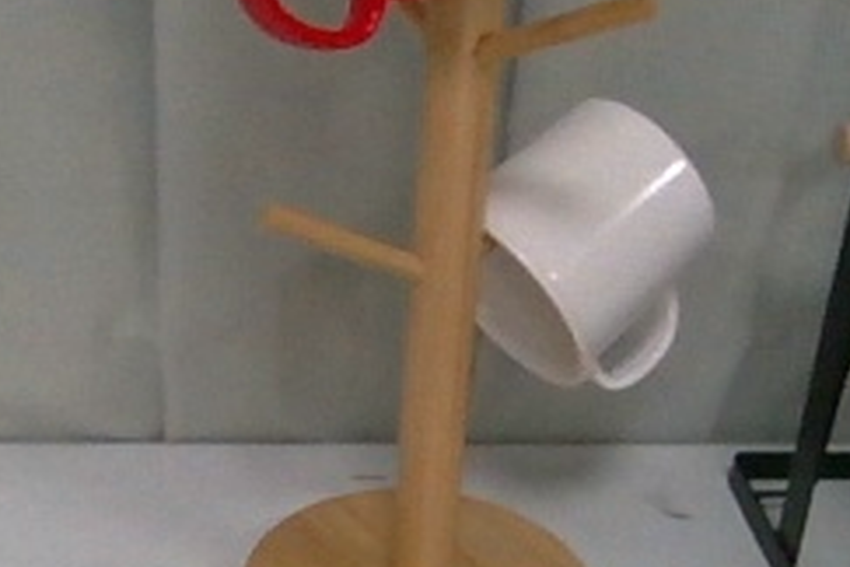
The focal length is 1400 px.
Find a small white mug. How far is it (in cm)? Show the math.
Position in the image: (603, 215)
Edges: (540, 374), (633, 114)
Span in pixels = √((633 − 540)² + (374 − 114)²) = 276 px
Actual span ≈ 8.7 cm
Depth = focal length × actual span ÷ span in pixels = 1400 × 8.7 ÷ 276 = 44.1 cm
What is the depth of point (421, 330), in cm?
42.3
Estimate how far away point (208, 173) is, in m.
0.49
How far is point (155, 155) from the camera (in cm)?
50.1
